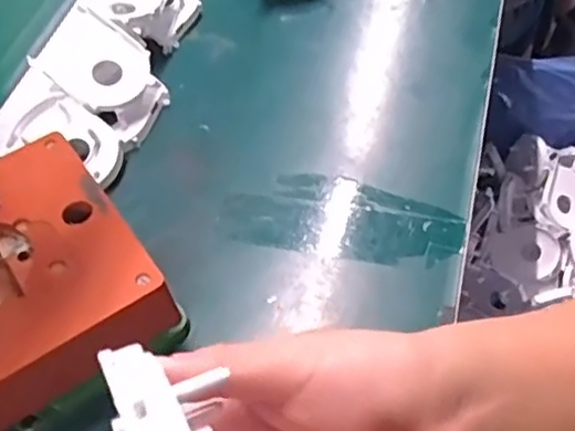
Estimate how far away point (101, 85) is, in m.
0.491
